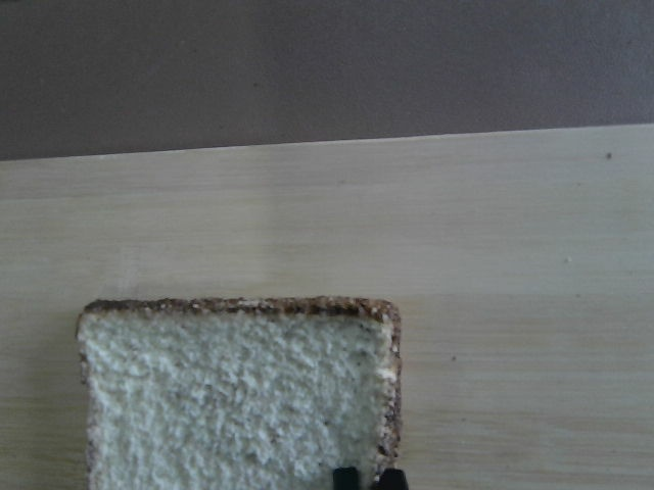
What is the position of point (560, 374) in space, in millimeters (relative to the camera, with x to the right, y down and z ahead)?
(77, 43, 156)

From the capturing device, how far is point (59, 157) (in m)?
0.199

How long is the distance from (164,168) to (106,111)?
43 millimetres

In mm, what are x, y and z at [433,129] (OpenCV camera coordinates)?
(40, -43, 178)

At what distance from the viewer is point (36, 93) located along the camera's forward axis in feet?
0.662

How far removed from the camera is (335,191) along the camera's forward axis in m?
0.171

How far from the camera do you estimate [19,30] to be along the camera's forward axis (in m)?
0.205

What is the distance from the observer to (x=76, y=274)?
18.1 cm

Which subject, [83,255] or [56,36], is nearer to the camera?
[83,255]

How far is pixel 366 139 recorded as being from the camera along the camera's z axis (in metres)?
0.181

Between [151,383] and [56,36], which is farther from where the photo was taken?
[56,36]

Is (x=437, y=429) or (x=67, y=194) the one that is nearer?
(x=437, y=429)

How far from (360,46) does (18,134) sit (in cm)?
14.9

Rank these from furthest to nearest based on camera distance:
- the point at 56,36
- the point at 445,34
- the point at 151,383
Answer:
the point at 56,36, the point at 445,34, the point at 151,383

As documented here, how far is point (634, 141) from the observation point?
15.8cm

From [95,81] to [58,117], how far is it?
0.073 feet

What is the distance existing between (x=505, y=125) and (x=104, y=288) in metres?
0.162

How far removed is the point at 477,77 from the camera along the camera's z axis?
6.94 inches

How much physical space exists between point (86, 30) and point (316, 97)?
0.105 meters

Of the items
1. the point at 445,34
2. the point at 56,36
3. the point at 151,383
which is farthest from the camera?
the point at 56,36

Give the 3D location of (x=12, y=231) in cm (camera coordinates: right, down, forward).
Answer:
(-12.4, -0.5, 18.5)

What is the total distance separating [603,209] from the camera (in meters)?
0.157

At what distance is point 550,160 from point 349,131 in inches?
2.84
